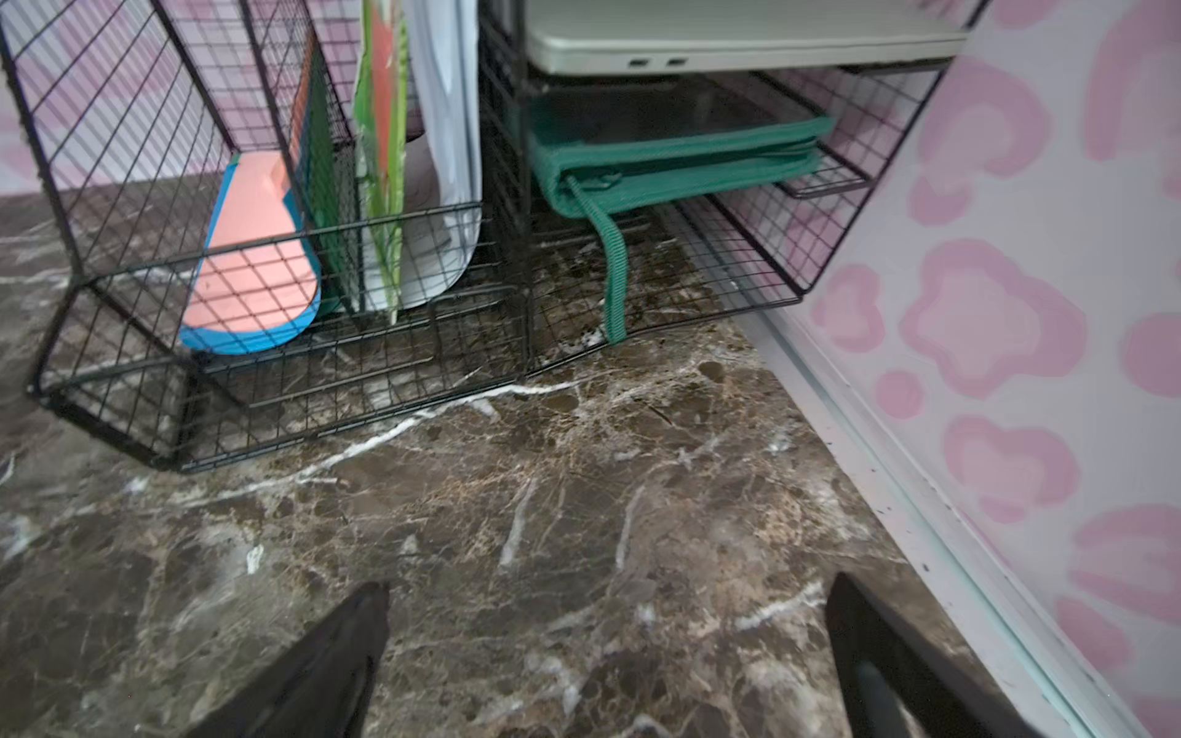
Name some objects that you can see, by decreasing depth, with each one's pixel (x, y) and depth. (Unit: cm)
green zippered pouch: [594, 157]; 18.3 cm
silver laptop: [566, 37]; 13.2 cm

